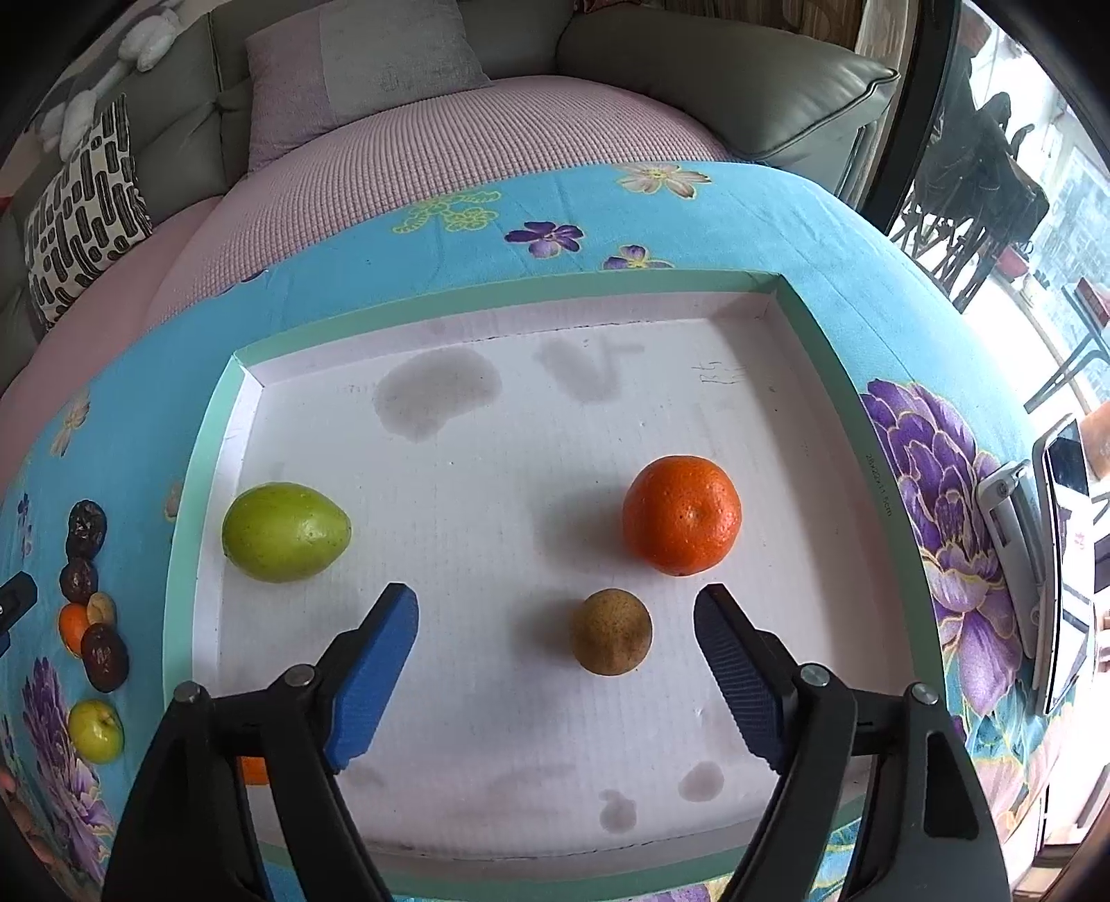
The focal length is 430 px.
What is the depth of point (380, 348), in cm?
19.5
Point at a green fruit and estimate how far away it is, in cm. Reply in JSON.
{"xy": [285, 531], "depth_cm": 12.7}
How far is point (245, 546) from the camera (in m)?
0.122
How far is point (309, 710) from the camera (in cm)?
6.1
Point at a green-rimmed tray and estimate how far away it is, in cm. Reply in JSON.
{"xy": [209, 486], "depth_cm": 15.6}
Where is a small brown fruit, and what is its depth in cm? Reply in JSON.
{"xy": [611, 632], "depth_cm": 11.9}
